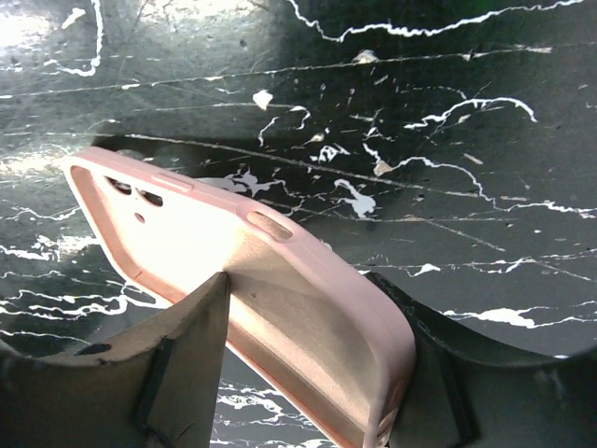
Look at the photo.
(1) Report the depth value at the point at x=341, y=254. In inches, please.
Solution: 6.6 inches.
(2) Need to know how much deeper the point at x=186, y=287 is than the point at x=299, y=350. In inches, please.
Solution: 1.6 inches.
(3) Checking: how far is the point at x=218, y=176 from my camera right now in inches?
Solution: 5.9 inches.
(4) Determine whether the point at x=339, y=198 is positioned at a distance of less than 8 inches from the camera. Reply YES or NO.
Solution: YES.
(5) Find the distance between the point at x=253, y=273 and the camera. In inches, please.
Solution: 4.8 inches.
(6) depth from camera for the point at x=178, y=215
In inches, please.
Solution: 5.3 inches.
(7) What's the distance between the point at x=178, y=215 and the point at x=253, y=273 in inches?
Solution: 1.5 inches.
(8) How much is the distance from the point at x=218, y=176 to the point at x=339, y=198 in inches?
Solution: 1.9 inches.
